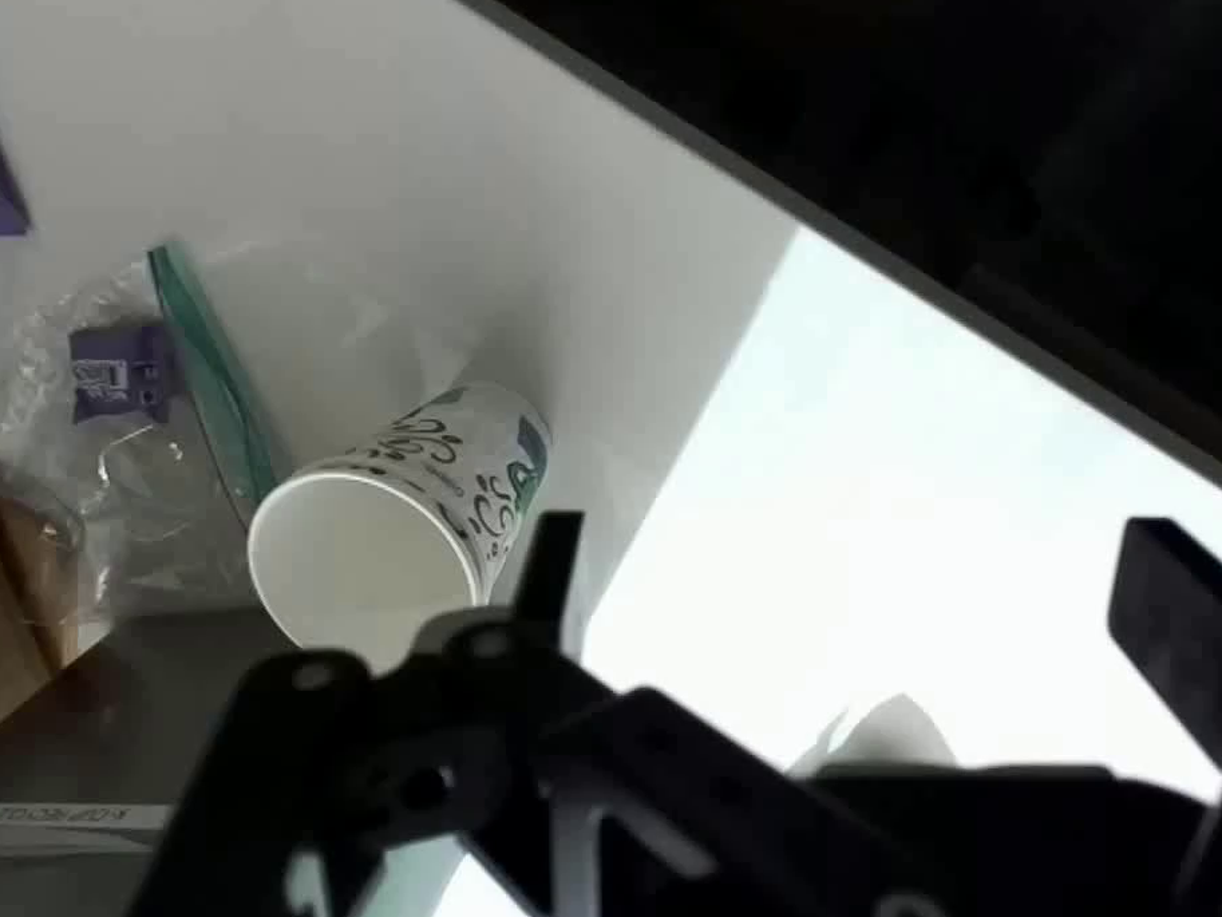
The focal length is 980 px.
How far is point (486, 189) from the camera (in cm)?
40.8
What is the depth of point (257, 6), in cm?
39.6
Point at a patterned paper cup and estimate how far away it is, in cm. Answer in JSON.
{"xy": [384, 529], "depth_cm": 37.3}
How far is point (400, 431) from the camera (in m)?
0.377
